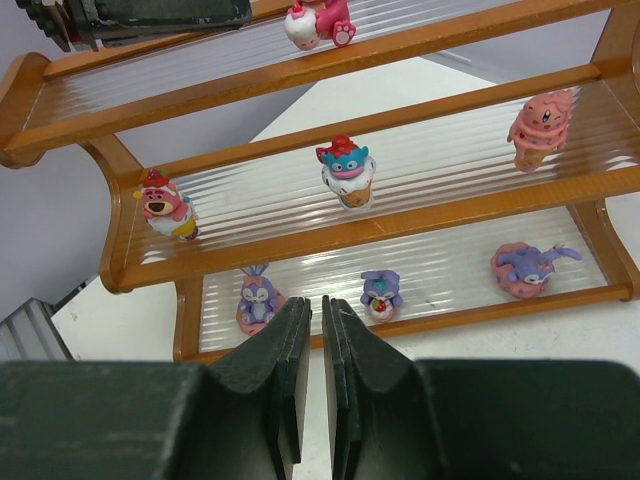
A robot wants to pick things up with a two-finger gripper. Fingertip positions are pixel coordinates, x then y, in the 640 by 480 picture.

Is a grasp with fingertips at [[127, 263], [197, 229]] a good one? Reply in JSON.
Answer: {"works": false, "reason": "misses"}

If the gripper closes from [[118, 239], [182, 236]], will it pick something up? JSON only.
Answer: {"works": false, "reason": "misses"}

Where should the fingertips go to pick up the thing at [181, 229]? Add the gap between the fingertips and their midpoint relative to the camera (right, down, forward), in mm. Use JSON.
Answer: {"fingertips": [[132, 223], [196, 189]], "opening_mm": 59, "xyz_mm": [-128, -27, 328]}

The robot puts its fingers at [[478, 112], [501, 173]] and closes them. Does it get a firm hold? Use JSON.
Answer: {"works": false, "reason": "misses"}

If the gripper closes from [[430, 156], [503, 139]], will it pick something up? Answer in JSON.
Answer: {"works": false, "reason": "misses"}

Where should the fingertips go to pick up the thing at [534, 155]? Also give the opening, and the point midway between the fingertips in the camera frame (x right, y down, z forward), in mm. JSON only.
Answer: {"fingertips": [[495, 136], [584, 131]], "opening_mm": 61, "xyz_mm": [166, -79, 294]}

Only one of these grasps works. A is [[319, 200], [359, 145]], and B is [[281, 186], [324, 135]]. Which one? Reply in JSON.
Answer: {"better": "A", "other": "misses"}

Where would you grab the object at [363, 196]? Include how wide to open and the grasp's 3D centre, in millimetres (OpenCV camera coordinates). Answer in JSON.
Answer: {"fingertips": [[300, 193], [396, 146]], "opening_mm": 85, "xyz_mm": [24, -54, 310]}

